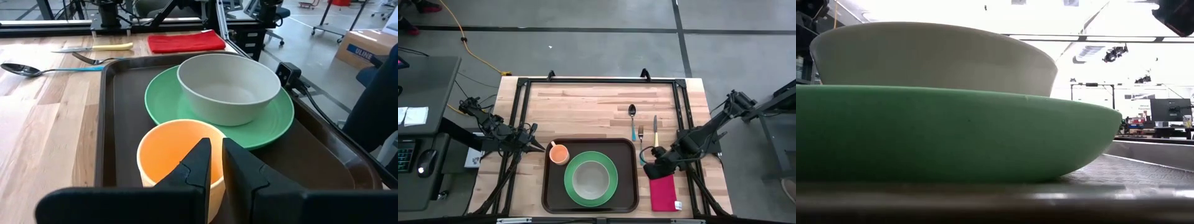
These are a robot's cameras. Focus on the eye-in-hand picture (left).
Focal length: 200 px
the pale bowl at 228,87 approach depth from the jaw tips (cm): 31.8
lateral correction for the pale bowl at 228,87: right
